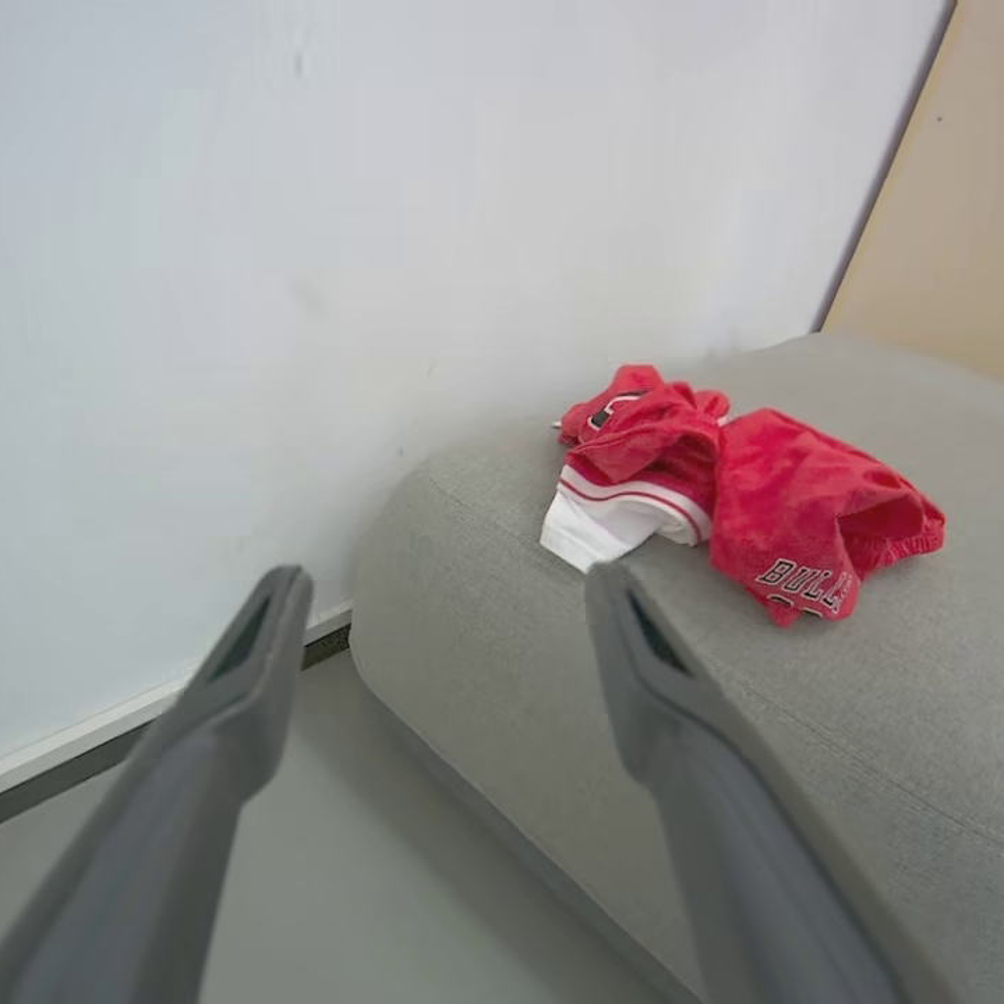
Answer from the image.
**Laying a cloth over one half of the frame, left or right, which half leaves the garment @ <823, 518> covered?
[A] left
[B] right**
B

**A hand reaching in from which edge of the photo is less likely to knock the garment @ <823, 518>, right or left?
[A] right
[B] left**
B

